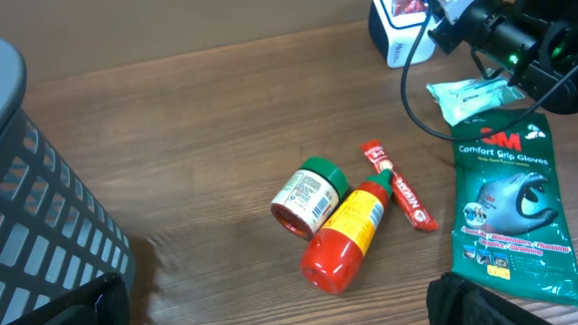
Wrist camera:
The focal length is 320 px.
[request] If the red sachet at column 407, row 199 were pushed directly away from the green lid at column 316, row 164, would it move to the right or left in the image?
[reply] right
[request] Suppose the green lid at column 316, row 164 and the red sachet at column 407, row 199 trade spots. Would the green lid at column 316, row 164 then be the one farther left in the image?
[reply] no
